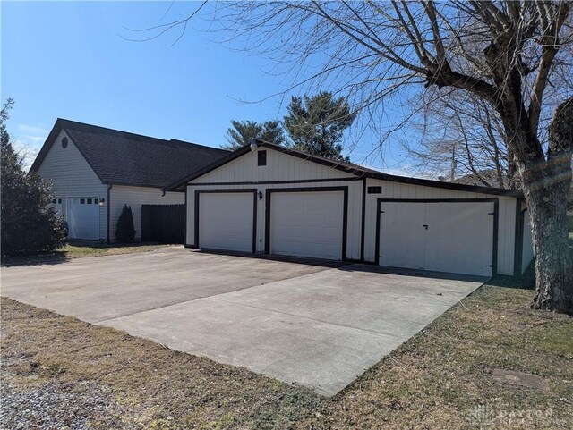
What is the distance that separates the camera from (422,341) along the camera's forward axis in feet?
15.2

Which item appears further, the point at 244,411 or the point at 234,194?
the point at 234,194

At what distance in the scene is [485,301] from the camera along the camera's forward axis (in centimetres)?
687

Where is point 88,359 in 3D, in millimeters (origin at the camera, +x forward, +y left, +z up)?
(3906, 1988, -1454)

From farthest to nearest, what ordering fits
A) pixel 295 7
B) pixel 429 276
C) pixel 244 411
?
1. pixel 429 276
2. pixel 295 7
3. pixel 244 411

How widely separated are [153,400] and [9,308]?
4.15 meters

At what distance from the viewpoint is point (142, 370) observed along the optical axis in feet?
12.0

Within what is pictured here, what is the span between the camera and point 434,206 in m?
10.5

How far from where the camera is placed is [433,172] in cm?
1755

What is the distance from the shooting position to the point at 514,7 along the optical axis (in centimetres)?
518

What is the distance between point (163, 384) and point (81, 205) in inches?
720

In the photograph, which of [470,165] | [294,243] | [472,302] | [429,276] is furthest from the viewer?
[470,165]

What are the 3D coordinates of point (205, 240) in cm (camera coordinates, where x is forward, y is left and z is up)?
(1559, 324, -100)

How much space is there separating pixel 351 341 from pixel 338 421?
181 cm

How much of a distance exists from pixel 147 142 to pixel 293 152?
44.9ft

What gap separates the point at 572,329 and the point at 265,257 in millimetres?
8990

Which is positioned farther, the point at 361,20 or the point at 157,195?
the point at 157,195

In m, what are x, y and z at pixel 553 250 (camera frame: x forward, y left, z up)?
(6.07, -4.17, -0.56)

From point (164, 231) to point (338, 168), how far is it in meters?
10.0

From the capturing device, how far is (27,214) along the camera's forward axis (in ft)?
42.3

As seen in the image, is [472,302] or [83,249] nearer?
[472,302]

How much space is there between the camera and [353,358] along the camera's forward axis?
407 centimetres

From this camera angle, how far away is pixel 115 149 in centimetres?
2028
